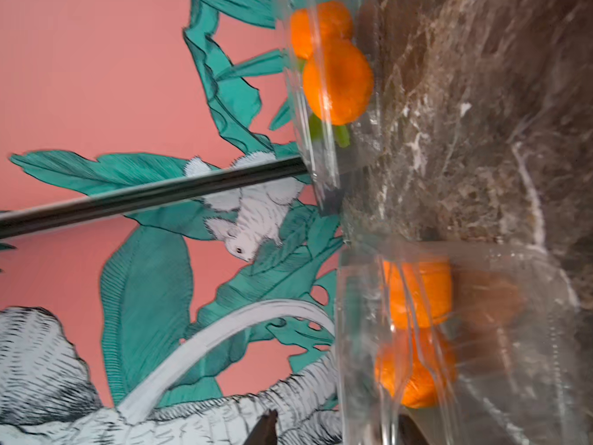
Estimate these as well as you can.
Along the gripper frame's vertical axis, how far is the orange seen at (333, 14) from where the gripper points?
15.2 cm up.

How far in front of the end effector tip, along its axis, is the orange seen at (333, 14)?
26.1 cm.

